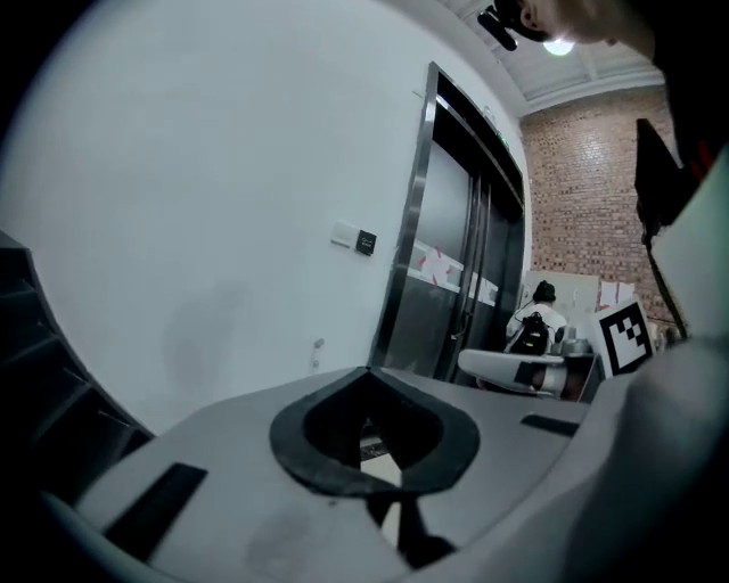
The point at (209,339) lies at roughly 47.7 centimetres from the camera.
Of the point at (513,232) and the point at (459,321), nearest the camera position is the point at (459,321).
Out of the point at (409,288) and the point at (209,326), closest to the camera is the point at (209,326).
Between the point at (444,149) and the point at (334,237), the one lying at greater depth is the point at (444,149).
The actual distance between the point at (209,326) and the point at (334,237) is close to 57.1 centimetres.
